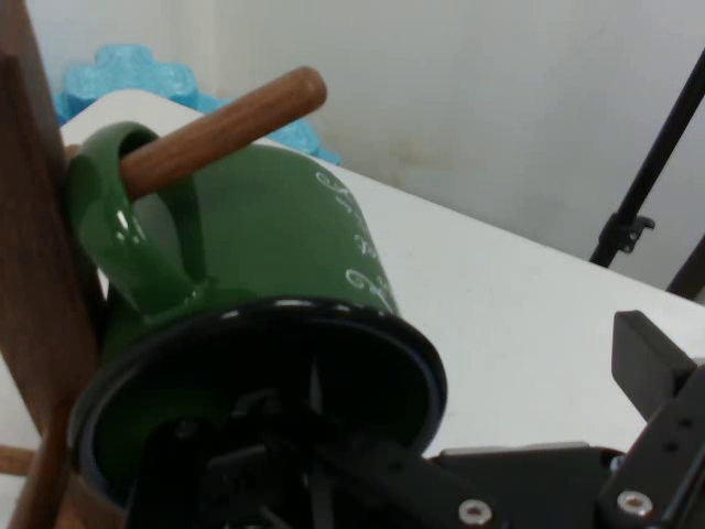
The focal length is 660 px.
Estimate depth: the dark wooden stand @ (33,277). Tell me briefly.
Maybe 147 millimetres.
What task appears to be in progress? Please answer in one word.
Hanging
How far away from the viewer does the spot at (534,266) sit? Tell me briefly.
Approximately 520 millimetres.
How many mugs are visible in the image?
There is one mug visible.
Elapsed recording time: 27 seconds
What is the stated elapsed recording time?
27 seconds
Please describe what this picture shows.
A green mug with a dark rim and white lettering hangs by its handle from a wooden peg, with black gripper parts in the foreground and a white table behind it.
